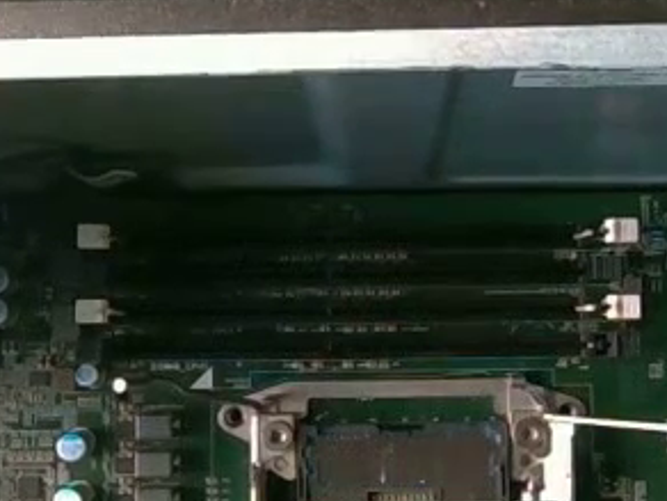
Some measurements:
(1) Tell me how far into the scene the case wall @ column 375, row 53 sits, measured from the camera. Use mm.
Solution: 112mm
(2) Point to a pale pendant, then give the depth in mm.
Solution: no pale pendant in this image
